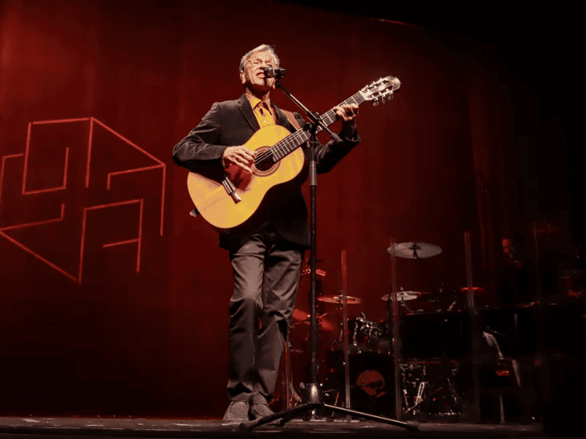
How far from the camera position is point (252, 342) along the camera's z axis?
2299 mm

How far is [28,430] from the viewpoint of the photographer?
1.56 meters

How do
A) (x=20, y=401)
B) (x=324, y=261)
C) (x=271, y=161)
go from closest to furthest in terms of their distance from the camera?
1. (x=271, y=161)
2. (x=20, y=401)
3. (x=324, y=261)

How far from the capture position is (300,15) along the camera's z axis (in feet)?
17.1

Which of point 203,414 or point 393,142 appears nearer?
point 203,414

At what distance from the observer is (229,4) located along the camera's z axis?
5071 mm

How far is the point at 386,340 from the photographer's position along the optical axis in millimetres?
4350

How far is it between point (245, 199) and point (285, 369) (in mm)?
2308

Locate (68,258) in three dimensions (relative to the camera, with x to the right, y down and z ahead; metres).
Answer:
(-1.74, 0.30, 4.36)

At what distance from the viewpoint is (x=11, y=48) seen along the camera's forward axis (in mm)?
4547

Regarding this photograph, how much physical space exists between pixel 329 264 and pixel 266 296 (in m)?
2.45

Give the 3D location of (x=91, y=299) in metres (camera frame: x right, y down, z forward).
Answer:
(-1.56, 0.62, 4.34)

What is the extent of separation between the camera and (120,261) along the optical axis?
14.7ft

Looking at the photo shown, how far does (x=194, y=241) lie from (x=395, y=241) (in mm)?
1812

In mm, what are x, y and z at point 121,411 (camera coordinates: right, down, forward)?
(-1277, 1433, 4182)

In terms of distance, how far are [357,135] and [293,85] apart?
2.81m

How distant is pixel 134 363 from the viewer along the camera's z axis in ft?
14.2

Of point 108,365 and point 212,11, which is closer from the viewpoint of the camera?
point 108,365

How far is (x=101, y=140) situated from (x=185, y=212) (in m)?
0.90

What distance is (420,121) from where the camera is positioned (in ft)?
18.0

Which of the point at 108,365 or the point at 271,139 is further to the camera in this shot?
the point at 108,365

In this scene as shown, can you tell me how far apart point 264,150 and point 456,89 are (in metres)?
3.72

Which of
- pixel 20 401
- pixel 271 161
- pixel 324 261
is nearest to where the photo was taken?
pixel 271 161
